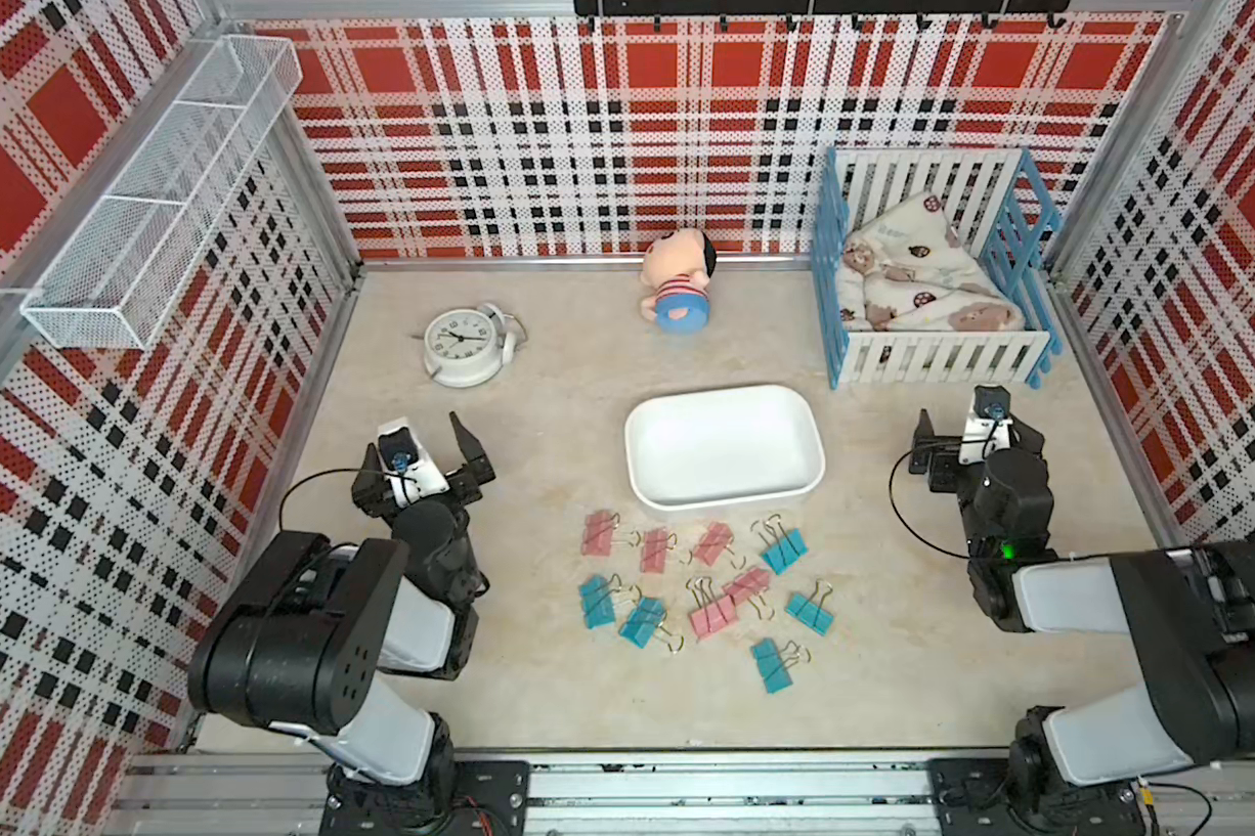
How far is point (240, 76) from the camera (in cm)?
92.6
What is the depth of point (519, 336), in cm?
111.0
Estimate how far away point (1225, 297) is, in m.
0.909
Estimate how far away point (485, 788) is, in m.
0.752
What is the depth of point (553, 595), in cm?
88.4
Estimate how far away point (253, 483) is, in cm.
99.9
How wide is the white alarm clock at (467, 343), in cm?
14.3
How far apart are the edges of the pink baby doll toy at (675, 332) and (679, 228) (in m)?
0.167
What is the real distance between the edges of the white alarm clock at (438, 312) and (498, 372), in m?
0.126
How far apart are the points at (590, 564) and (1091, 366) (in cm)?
82.2
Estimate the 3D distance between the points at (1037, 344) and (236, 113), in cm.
101.5
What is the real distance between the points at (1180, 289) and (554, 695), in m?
0.936
